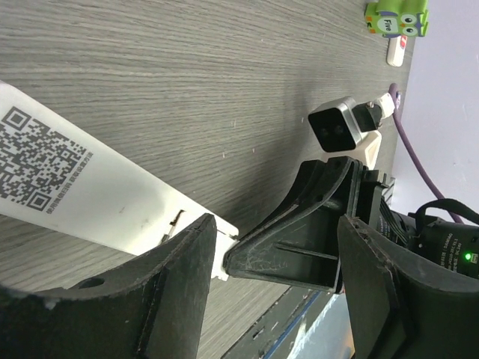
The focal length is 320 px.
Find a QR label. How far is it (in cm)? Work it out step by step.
Position in the image: (27, 160)
Endpoints: (4, 198), (48, 126)
Apparent span = sqrt((48 - 4)**2 + (198 - 126)**2) = 84 px
Physical span ~ 2.5 cm
Distance from the camera = focal length * physical span / apparent span = 320 * 2.5 / 84 = 9.5 cm
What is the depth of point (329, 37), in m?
0.32
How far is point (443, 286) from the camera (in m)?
0.06
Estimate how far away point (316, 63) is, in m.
0.31
